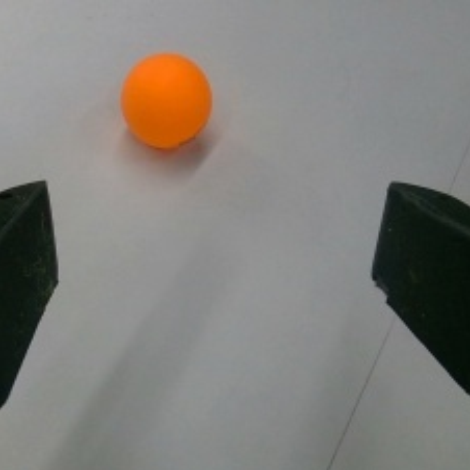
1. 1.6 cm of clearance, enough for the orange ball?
no
